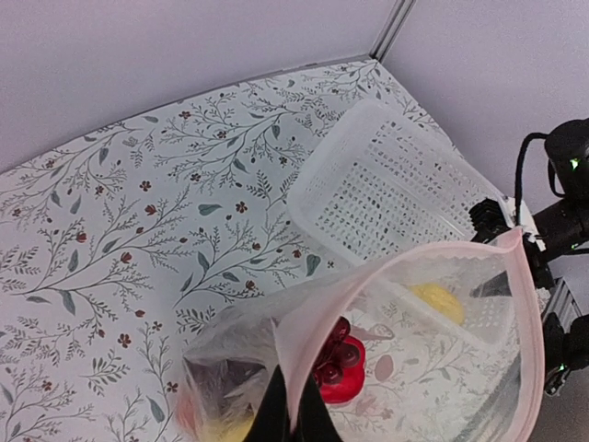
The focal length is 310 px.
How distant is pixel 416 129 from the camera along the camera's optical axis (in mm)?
443

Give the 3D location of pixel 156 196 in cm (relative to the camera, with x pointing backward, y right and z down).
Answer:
(-40.8, -18.7, -2.8)

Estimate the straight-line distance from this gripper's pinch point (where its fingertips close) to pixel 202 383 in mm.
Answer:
263

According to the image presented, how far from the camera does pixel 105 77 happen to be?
371mm

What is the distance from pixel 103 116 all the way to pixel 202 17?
221 millimetres

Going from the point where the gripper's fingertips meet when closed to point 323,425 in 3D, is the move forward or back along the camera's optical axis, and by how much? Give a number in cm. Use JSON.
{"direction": "back", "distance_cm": 3.3}

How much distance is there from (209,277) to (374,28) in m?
0.65

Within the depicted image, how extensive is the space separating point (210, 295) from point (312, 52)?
52.6cm

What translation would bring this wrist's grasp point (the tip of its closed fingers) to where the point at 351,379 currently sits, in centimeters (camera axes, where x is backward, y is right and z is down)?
(-16.7, 5.5, 9.9)

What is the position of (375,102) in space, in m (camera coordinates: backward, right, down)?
(-0.443, 0.126, -0.173)

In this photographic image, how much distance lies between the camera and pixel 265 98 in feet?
1.76

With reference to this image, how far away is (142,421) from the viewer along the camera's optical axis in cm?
28.2

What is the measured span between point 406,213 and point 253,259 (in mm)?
265

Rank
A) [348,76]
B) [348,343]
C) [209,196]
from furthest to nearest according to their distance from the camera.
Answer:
1. [348,76]
2. [209,196]
3. [348,343]

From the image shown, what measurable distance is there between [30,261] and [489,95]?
0.87 m

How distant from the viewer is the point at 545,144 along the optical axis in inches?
9.32

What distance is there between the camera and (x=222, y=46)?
0.46m

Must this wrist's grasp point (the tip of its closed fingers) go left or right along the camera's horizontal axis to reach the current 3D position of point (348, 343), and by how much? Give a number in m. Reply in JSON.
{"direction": "right", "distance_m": 0.051}

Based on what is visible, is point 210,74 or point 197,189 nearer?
point 197,189

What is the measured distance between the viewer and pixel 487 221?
25.0cm

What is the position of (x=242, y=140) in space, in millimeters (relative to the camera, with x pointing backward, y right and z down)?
(-483, -78, -121)

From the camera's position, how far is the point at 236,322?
0.33m

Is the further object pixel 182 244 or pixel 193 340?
pixel 182 244

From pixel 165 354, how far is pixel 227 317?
0.296 ft

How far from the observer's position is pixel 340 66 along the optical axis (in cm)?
63.7

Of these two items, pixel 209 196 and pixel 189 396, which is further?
pixel 209 196

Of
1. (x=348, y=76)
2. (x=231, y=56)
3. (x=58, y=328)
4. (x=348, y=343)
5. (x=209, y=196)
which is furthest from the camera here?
(x=348, y=76)
